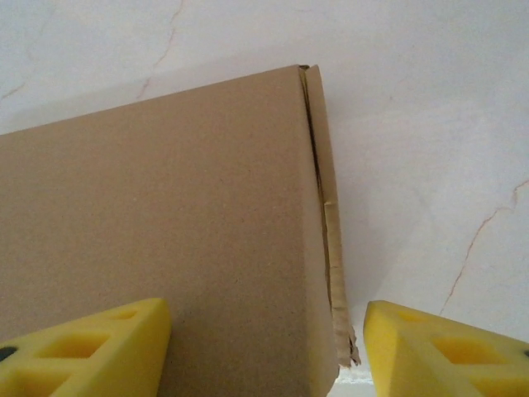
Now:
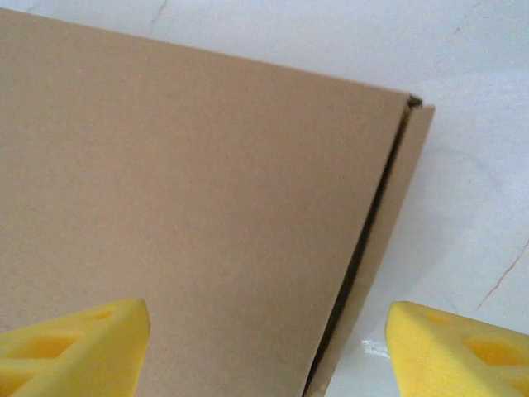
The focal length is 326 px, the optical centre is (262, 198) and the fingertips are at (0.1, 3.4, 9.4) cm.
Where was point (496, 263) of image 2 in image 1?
[446, 269]
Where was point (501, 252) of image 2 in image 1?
[448, 259]
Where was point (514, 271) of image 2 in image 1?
[465, 277]
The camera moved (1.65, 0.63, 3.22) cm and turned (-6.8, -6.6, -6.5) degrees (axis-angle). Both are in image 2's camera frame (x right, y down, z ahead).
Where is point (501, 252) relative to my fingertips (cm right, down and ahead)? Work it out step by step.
Same point in image 1: (448, 259)
Lens distortion: too large to triangulate
Depth by eye ≈ 15.8 cm
Right of the camera = (x − centre x) × depth ÷ focal length = (501 − 262) × 15.8 ÷ 326 = 11.6 cm
Down from the camera = (y − centre y) × depth ÷ focal length = (252 − 198) × 15.8 ÷ 326 = 2.6 cm
Offset = (right, down, depth) − fingertips = (11.6, 2.6, 15.8) − (0.1, 3.4, 9.4) = (11.5, -0.8, 6.4) cm
Would closing now pinch that exact spot? no
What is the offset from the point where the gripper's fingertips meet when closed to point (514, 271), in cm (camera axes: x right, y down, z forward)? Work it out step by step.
Same point in image 1: (465, 277)
Lens distortion: small, but the shift is too small to rely on once the turn is undone
Depth by eye ≈ 15.7 cm
Right of the camera ≈ 12.3 cm
Down from the camera ≈ 3.6 cm
Offset = (right, down, depth) − fingertips = (12.3, 3.6, 15.7) − (0.1, 3.4, 9.4) = (12.2, 0.2, 6.3) cm
Would closing now pinch that exact spot? no
